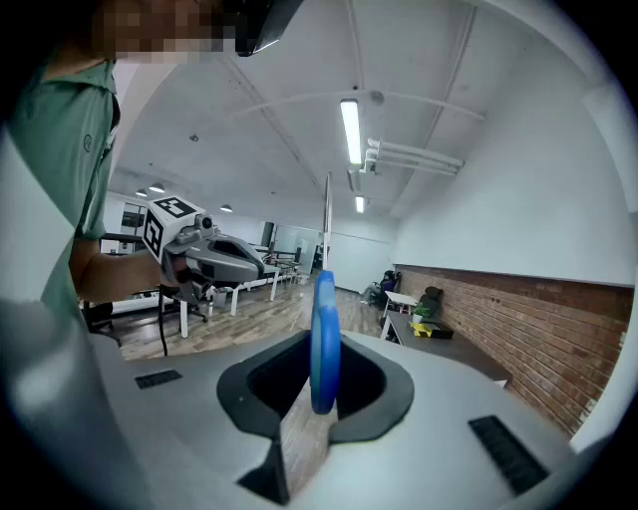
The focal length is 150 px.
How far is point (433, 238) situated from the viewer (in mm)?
2126

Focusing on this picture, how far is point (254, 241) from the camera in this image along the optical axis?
207.53 inches

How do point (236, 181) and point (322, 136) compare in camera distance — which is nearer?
point (322, 136)

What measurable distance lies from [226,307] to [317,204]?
4.435 m

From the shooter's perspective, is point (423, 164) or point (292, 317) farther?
point (292, 317)

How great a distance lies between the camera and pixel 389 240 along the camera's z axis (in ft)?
16.549

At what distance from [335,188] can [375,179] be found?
2.005 metres

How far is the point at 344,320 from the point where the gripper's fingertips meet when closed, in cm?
314.1

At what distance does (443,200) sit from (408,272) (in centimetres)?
200.9

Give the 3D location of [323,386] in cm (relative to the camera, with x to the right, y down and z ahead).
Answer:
(0.2, 6.6, 6.3)

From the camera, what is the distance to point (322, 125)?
6.630ft

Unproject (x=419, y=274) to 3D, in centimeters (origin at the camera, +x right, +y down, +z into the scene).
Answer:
(203.0, 35.3, 273.6)

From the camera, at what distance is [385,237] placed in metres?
5.088

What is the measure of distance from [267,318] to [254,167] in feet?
12.363

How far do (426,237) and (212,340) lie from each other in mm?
3630

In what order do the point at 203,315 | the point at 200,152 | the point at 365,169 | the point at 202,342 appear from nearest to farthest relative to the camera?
the point at 202,342 → the point at 203,315 → the point at 365,169 → the point at 200,152

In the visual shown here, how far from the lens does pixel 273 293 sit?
123.13 inches

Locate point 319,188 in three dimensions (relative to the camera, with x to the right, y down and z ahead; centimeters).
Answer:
(0.6, -214.9, 449.8)

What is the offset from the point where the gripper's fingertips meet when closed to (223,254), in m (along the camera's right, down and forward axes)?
(-0.118, -0.056, 0.072)

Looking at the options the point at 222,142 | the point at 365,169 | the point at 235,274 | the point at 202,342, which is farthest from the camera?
the point at 222,142

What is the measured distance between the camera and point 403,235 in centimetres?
411.8

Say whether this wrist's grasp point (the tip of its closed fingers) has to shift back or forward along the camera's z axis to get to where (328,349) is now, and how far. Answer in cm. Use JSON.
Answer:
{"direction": "back", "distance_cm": 3.9}

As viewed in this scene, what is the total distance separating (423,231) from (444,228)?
0.871m

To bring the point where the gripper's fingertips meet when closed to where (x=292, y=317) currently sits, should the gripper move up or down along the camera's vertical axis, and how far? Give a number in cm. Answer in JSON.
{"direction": "down", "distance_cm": 104.3}

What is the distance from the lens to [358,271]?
5.317m

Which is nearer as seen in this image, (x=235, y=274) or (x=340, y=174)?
(x=235, y=274)

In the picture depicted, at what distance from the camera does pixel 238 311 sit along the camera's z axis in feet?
7.565
